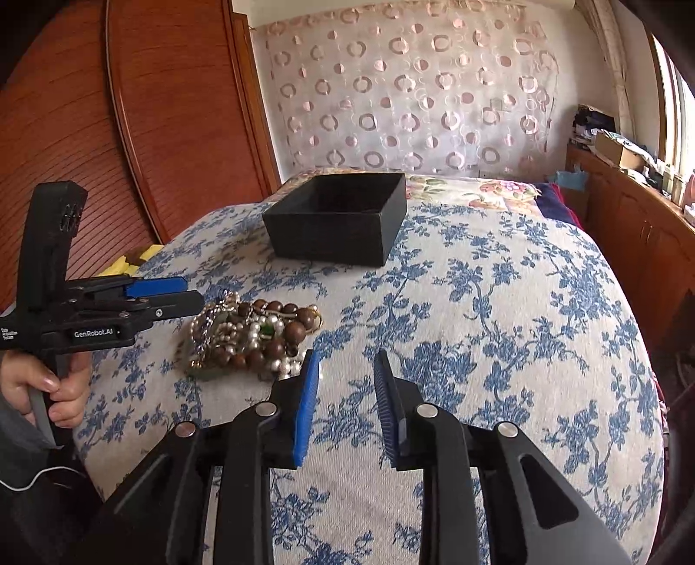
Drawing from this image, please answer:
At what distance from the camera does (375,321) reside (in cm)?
20.6

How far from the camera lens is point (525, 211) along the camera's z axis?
899 mm

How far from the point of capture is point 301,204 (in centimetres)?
32.0

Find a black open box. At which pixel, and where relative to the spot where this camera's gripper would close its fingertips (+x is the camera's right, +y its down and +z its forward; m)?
(338, 226), offset (-0.008, -0.097, 0.110)

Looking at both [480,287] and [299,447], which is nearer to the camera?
[299,447]

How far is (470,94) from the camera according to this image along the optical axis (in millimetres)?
1367

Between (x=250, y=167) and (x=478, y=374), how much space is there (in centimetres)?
142.8

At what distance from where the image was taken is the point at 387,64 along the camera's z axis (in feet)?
4.63

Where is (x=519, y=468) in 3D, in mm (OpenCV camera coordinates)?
(45, 45, 47)

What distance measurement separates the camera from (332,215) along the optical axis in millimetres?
233

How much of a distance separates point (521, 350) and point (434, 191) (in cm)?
112.3

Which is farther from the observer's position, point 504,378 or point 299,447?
point 504,378

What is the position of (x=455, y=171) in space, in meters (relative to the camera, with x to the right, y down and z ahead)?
(0.852, -0.946, 1.816)

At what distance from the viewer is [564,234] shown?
0.26 metres

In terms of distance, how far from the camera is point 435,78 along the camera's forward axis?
1378mm

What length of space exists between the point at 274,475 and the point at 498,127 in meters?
2.19

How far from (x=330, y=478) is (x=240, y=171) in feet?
4.54

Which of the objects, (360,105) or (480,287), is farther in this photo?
(360,105)
